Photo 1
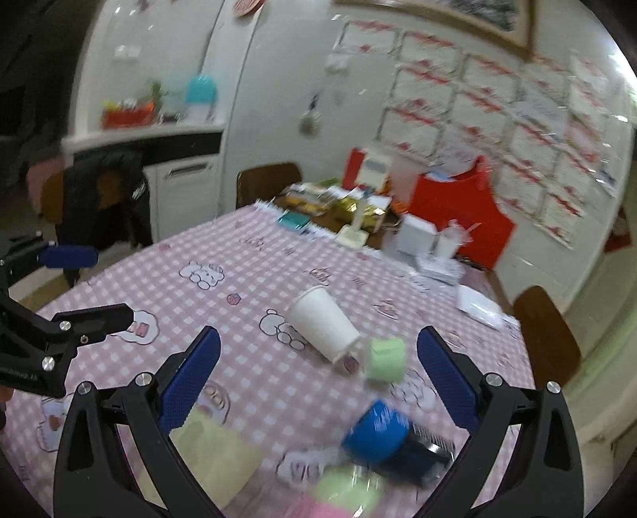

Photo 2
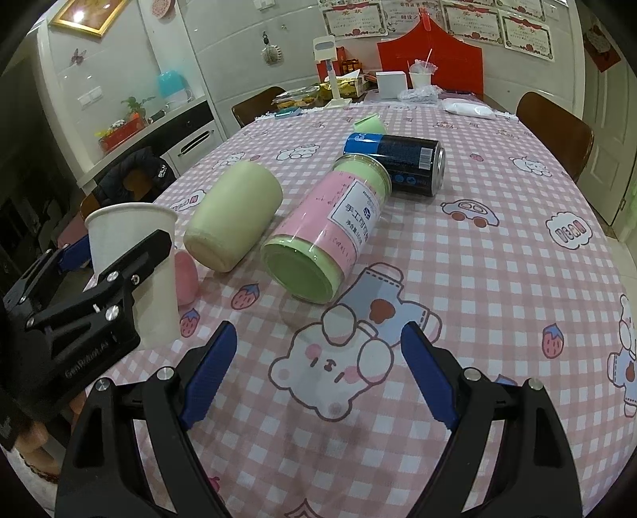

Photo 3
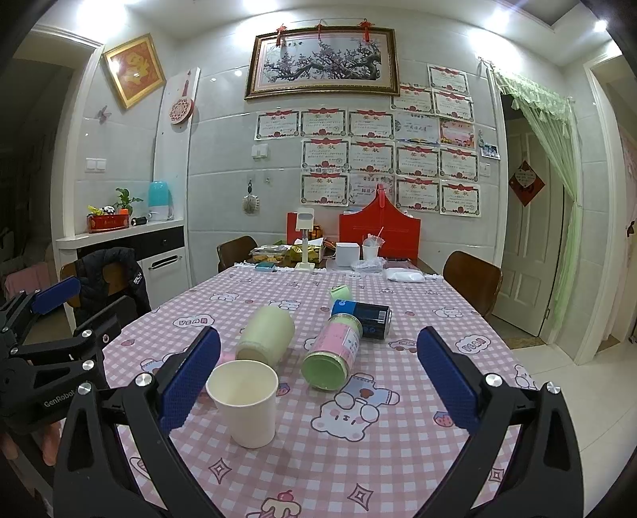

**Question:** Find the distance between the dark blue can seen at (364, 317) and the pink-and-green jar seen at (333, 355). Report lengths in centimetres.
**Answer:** around 15.5 centimetres

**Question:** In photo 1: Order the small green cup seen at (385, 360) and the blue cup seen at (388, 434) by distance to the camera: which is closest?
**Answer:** the blue cup

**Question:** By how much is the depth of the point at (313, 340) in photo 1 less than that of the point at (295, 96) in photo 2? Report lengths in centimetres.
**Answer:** 41.8 centimetres

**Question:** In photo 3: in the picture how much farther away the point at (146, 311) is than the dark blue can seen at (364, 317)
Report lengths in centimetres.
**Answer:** around 52.4 centimetres

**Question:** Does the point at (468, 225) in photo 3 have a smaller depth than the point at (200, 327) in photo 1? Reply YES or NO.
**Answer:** NO

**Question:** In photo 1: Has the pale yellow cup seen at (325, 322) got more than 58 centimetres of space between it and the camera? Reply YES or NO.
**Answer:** NO

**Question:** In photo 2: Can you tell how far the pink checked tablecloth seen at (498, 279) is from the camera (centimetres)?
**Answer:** around 17.2 centimetres

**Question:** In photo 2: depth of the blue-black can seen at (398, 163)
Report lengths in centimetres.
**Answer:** around 23.6 centimetres

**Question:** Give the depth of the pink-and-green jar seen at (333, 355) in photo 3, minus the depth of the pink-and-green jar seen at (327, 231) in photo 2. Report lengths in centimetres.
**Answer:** 14.1 centimetres

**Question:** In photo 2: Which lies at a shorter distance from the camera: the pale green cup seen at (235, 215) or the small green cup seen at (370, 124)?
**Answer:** the pale green cup

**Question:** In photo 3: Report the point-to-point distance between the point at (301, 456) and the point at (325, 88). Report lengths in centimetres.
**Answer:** around 161.2 centimetres

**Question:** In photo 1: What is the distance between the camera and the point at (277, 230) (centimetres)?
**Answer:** around 58.3 centimetres

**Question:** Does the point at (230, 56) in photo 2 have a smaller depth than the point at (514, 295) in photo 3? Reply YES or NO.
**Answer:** YES

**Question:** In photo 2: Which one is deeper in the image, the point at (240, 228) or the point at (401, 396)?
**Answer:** the point at (240, 228)

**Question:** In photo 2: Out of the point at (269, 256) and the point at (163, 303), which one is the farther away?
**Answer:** the point at (269, 256)

